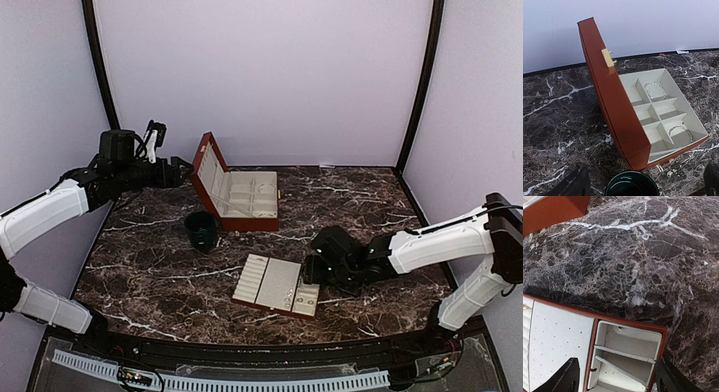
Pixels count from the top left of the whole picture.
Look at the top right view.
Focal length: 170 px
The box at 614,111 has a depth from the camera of 0.163 m.
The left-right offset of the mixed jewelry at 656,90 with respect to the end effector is 0.032 m to the right.
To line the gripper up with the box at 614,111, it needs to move 0.032 m to the left.
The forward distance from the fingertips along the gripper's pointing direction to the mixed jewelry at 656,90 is 0.378 m.
